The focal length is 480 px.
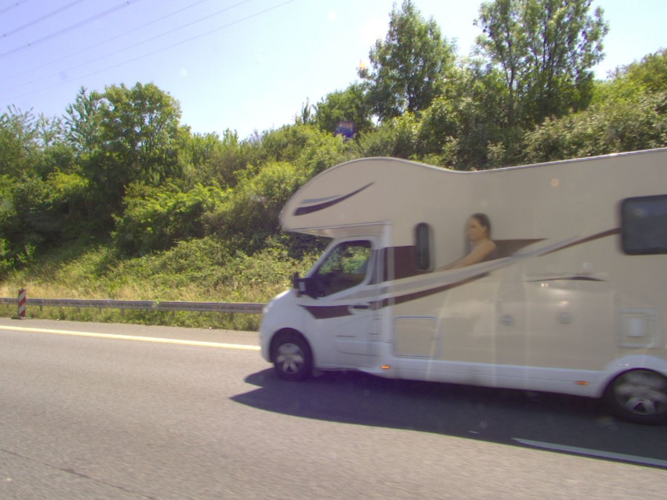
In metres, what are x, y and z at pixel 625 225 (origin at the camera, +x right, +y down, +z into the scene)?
(3.01, -0.24, 5.22)

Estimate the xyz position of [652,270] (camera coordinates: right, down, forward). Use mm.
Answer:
(3216, 207, 5084)

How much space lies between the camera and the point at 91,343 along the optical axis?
11.0m

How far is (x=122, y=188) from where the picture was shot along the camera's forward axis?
30.1 m

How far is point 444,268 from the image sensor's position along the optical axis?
598cm

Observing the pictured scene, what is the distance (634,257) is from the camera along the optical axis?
16.9 feet

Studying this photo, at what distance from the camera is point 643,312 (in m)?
5.09

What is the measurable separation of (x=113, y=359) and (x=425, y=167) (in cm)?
672

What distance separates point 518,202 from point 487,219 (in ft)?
1.23

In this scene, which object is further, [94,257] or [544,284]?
[94,257]

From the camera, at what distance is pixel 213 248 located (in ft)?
71.7

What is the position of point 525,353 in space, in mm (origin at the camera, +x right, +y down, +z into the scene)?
(2168, 1131, 5544)

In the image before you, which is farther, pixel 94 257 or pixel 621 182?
pixel 94 257

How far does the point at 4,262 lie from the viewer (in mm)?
28084

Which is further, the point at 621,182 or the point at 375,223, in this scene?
the point at 375,223

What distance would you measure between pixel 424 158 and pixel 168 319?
12621 mm

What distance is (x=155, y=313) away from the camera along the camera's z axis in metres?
16.9

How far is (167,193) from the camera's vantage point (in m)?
27.9

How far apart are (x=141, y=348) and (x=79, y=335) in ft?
11.7

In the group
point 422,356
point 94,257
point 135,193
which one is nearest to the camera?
point 422,356

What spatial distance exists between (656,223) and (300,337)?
4.61 meters

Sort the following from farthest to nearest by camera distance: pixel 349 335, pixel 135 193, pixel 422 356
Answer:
pixel 135 193 → pixel 349 335 → pixel 422 356

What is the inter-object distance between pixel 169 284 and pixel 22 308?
5.94 meters
